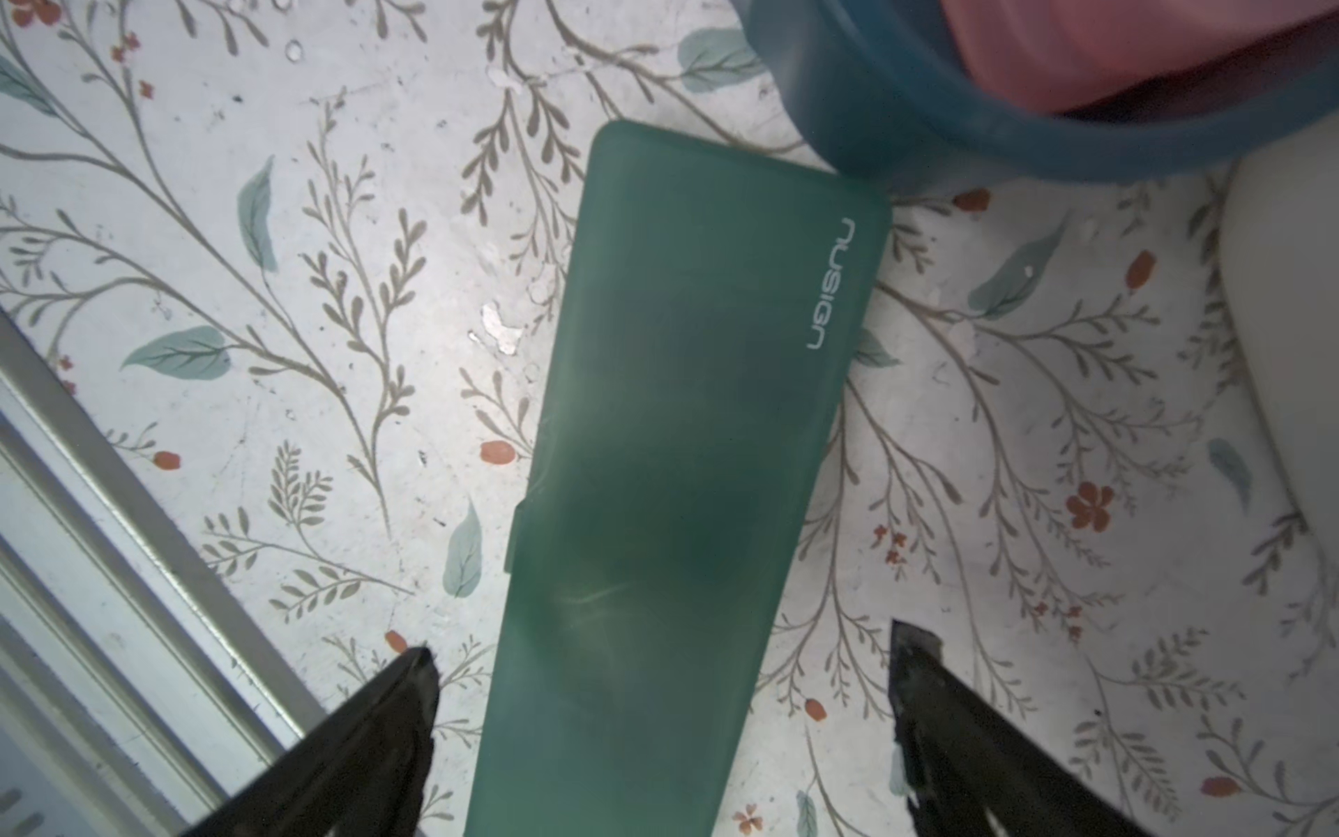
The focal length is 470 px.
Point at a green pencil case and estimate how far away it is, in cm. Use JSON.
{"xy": [727, 248], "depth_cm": 10.5}
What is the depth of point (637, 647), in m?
0.12
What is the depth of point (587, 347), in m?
0.11
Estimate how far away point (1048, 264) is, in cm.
12.7
